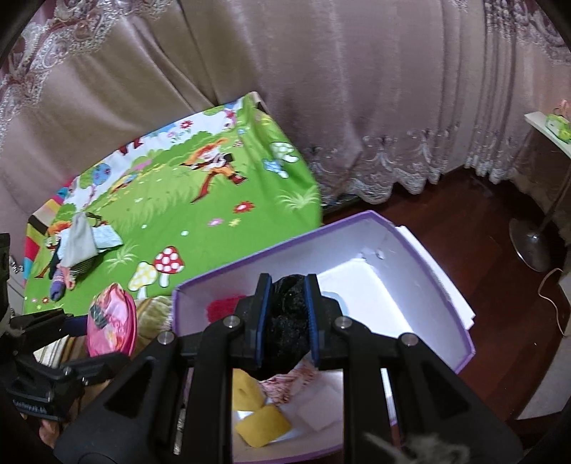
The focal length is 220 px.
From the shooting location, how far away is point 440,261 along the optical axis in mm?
838

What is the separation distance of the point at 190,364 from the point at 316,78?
706 mm

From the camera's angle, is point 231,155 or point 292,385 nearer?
point 292,385

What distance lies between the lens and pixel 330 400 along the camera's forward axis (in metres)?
0.210

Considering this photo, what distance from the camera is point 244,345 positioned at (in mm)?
66

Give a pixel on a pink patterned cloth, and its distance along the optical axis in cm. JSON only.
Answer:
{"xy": [293, 384], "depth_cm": 23.0}

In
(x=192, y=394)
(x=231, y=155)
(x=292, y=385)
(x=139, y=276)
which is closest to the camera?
(x=192, y=394)

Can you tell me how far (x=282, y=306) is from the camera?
10.9 cm

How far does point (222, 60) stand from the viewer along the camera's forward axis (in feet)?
1.670

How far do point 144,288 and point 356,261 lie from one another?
1.149 feet

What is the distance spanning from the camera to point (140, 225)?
0.372 meters

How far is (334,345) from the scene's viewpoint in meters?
0.068

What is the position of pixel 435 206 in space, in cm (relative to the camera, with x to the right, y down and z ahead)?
(83.1, -9.0, 104.4)

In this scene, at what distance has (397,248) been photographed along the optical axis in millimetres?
273

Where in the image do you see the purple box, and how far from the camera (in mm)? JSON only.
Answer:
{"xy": [457, 323], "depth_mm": 171}

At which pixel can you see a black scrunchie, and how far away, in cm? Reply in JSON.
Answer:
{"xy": [287, 314], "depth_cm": 10.6}

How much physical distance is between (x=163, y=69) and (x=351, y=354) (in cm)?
76.8

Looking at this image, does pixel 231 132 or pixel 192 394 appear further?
pixel 231 132

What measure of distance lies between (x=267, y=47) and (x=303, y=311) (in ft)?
2.208

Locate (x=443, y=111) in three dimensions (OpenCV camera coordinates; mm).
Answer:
(670, -480, 690)
